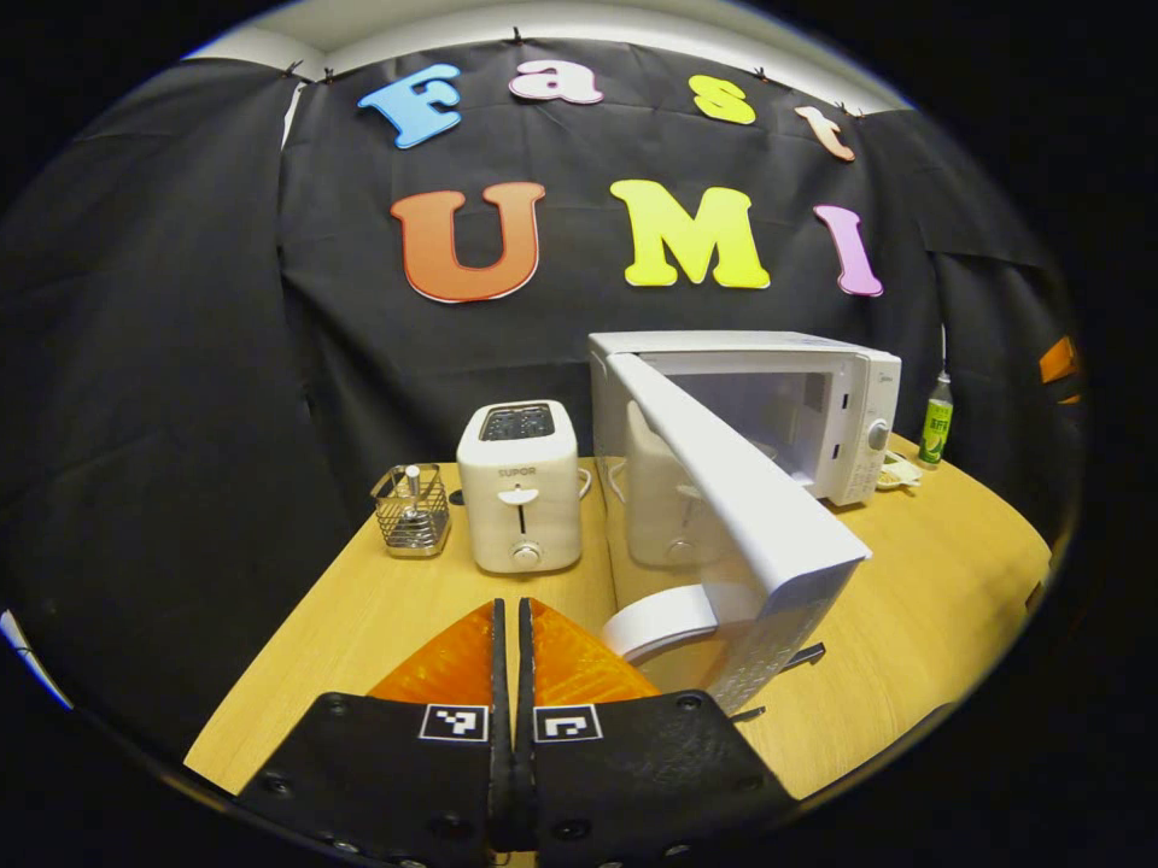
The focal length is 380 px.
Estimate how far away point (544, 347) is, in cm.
69.3
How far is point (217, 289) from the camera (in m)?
0.48
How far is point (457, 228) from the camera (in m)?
0.62
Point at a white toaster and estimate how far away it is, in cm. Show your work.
Pixel: (519, 468)
Edges: (464, 492), (579, 482)
Span in the image = sqrt((579 - 464)^2 + (492 - 482)^2) = 115 px
Physical span ≈ 11.0 cm
Distance = focal length * physical span / span in the image = 380 * 11.0 / 115 = 36.3 cm
